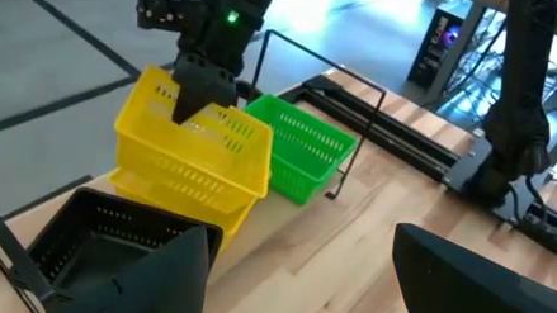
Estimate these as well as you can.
depth at the surface at [277, 121] - 605 millimeters
the surface at [274, 42] or the surface at [199, 247] in front - the surface at [199, 247]
depth at the surface at [152, 172] - 407 millimeters
